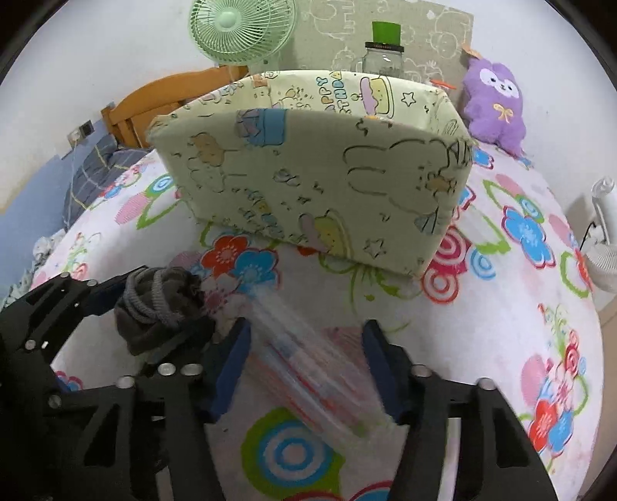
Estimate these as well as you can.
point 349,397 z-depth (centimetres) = 10.9
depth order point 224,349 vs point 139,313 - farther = point 139,313
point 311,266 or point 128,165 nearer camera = point 311,266
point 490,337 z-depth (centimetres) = 11.6
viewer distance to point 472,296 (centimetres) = 13.5
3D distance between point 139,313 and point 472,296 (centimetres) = 20.9
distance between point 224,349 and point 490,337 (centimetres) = 15.6
